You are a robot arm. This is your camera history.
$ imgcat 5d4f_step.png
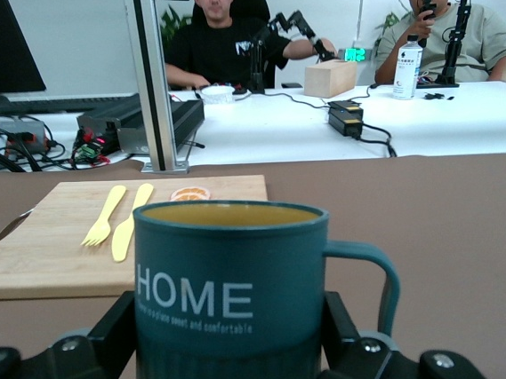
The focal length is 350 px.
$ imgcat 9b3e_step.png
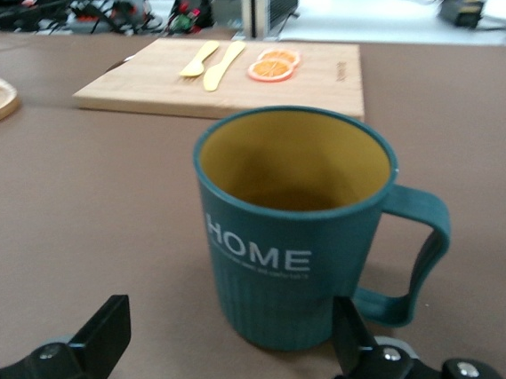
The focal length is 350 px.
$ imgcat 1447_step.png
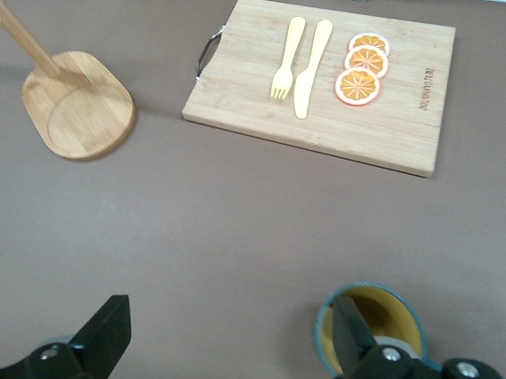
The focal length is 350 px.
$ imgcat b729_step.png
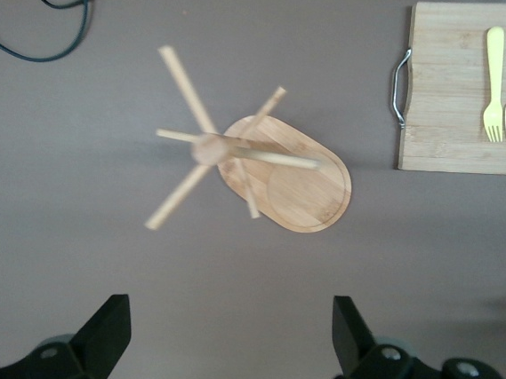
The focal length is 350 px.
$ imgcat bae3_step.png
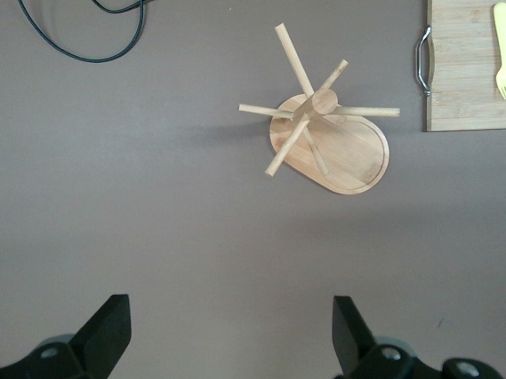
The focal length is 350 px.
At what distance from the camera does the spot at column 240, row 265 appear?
63.9 centimeters
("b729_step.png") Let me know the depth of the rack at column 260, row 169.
53.1 centimeters
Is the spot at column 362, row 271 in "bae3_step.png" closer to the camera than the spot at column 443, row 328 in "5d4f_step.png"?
no
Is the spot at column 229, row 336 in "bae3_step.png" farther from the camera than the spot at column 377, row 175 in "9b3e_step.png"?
yes
